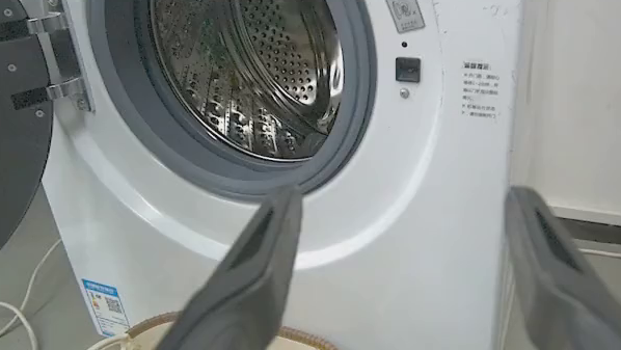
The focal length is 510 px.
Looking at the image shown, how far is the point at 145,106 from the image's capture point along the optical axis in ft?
2.090

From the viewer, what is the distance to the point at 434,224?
48.1cm

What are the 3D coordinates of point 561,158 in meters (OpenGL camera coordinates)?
(0.480, 0.033, -0.927)

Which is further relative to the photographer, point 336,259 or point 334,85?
point 334,85

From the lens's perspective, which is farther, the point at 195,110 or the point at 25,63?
the point at 195,110

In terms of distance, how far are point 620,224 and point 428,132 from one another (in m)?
0.685

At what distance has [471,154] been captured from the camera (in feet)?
1.419

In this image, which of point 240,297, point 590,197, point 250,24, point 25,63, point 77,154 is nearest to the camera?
point 240,297

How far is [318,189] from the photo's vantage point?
55.5cm

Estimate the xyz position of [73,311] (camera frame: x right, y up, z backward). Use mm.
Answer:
(-417, -241, -974)

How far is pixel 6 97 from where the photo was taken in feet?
1.931

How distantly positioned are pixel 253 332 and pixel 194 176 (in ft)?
1.838

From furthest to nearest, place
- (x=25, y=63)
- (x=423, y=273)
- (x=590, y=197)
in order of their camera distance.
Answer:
1. (x=590, y=197)
2. (x=25, y=63)
3. (x=423, y=273)

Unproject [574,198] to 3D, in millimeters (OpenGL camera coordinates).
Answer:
(518, -46, -946)

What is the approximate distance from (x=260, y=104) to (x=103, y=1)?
315 mm

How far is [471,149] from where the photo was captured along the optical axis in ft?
1.411

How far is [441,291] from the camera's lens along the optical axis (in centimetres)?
51.2

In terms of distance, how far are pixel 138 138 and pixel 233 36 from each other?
23.7cm

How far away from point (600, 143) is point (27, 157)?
888 mm

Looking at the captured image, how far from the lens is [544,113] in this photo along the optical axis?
90.3 cm

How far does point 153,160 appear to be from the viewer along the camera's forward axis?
0.652 metres

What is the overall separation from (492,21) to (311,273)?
33.9 centimetres

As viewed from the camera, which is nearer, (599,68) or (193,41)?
(193,41)
